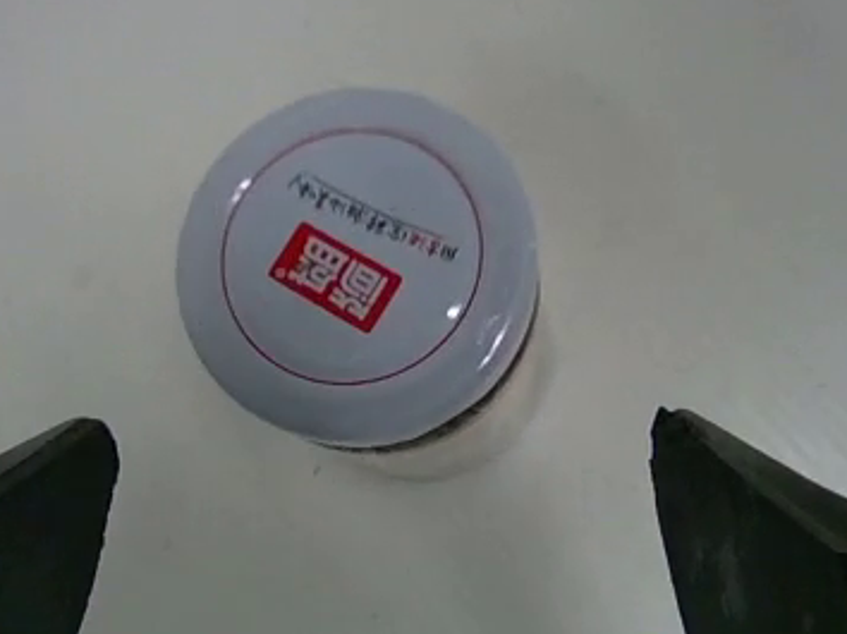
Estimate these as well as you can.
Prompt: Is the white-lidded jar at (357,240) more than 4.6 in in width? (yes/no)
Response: no

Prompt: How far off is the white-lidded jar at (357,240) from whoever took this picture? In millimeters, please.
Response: 166 mm

